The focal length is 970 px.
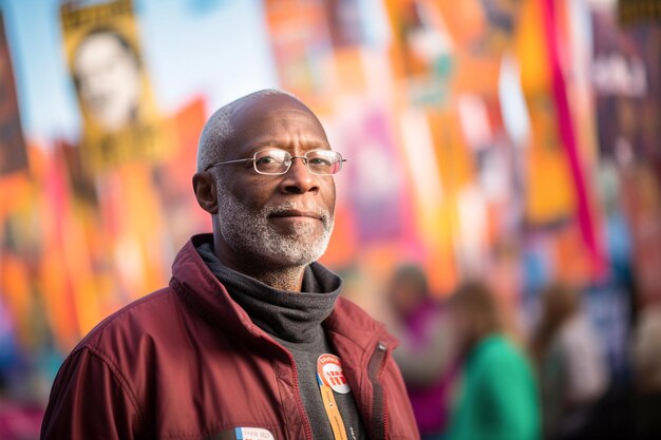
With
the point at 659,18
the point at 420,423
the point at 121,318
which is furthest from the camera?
the point at 659,18

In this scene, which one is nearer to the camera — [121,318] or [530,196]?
[121,318]

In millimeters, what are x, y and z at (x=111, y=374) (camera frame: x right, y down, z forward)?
(-383, 269, 1688)

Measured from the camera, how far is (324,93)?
6121 millimetres

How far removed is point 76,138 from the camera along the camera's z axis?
7109 millimetres

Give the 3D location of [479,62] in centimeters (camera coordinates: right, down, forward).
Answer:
(96, -101, 621)

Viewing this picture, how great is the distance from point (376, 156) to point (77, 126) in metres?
2.42

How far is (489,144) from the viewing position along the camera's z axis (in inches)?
242

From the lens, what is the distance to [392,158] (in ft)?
19.9

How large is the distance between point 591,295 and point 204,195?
4.74 metres

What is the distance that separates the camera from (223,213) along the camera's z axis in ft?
6.45

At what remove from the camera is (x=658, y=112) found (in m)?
6.79

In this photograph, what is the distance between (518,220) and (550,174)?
37cm

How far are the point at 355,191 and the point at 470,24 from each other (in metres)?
1.33

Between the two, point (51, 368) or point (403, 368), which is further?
point (51, 368)

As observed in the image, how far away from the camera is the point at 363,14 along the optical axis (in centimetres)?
620

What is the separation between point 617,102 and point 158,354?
5.52 m

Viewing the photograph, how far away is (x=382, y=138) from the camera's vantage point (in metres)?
6.07

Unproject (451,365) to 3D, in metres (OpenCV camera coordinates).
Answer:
(0.72, 0.87, 5.73)

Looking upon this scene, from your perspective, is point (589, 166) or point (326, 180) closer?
point (326, 180)

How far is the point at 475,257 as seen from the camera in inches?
239

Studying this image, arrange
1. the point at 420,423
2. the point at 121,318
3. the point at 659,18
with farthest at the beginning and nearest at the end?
the point at 659,18 → the point at 420,423 → the point at 121,318

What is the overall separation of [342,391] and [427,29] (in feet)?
15.1
